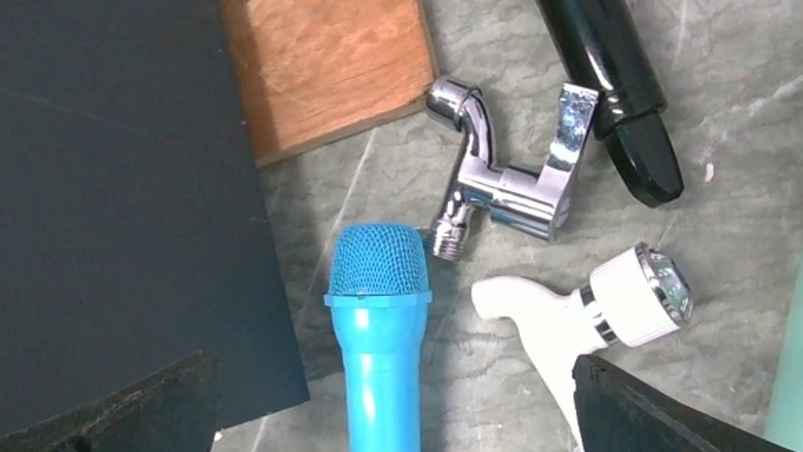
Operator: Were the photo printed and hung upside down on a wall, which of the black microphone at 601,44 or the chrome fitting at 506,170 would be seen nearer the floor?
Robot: the black microphone
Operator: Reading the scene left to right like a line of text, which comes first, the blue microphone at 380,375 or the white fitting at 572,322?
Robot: the blue microphone
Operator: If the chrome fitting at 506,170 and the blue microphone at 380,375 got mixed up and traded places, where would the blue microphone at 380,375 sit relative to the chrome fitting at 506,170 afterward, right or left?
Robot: right
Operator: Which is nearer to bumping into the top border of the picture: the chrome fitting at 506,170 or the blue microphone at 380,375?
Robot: the chrome fitting
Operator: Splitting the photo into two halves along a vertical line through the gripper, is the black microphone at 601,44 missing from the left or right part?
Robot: left
